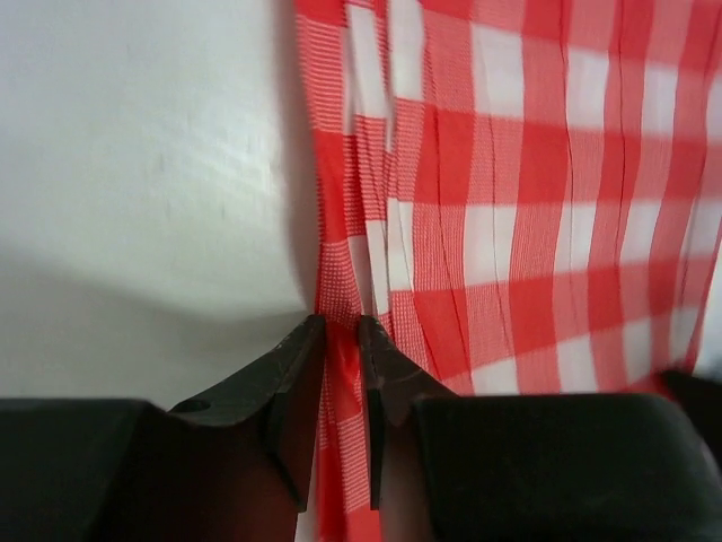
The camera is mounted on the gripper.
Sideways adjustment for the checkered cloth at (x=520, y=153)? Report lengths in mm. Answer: About 69 millimeters right, I think.
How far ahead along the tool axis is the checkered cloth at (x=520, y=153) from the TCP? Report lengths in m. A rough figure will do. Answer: Roughly 0.07 meters ahead of the tips.
